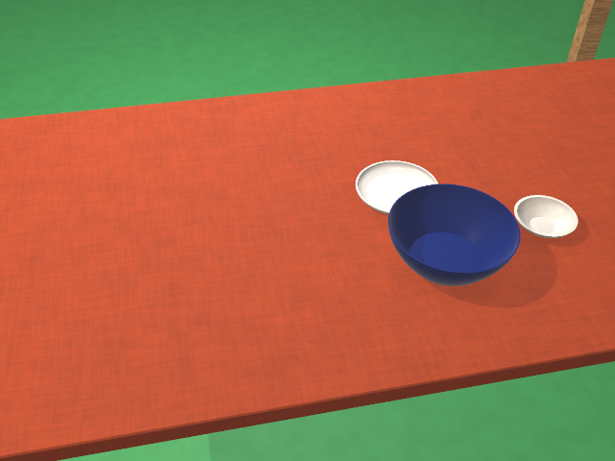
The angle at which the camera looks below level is 43 degrees.
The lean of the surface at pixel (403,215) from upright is 27 degrees.
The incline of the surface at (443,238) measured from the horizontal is 0 degrees.
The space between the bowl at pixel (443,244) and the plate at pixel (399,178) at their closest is 29 mm.
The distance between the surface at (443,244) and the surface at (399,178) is 173 mm.
